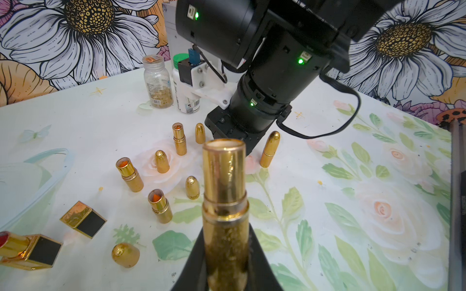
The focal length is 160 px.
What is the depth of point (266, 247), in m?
0.213
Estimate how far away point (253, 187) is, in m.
0.268
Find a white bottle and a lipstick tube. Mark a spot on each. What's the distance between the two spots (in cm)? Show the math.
White bottle: at (188, 105), depth ≈ 35.9 cm
Lipstick tube: at (178, 132), depth ≈ 26.2 cm
Offset across the image ≈ 6.1 cm
Depth offset = 35.9 - 26.2 = 9.7 cm
Total distance = √(offset across the image² + depth offset²) = √(6.1² + 9.7²) = 11.5 cm
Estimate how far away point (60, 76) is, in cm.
41.3
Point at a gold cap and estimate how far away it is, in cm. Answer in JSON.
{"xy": [125, 253], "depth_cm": 17.1}
